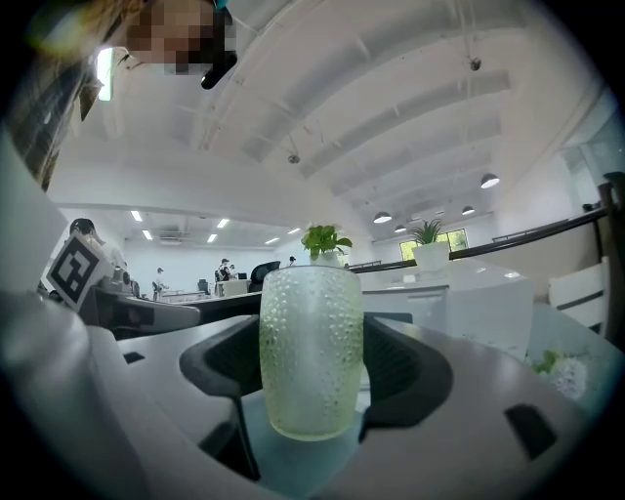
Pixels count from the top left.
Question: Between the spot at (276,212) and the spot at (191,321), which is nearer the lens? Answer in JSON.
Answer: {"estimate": "spot at (191,321)"}

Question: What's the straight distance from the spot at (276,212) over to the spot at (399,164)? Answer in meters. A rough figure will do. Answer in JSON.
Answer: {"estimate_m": 3.4}

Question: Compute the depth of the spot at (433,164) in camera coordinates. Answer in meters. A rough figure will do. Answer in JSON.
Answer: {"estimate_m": 2.9}

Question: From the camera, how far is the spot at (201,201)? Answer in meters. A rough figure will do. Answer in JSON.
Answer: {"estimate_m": 2.2}

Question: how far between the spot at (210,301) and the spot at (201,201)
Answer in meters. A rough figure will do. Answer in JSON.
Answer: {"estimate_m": 2.8}

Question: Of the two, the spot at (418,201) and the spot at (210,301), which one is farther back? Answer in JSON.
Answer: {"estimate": "spot at (418,201)"}

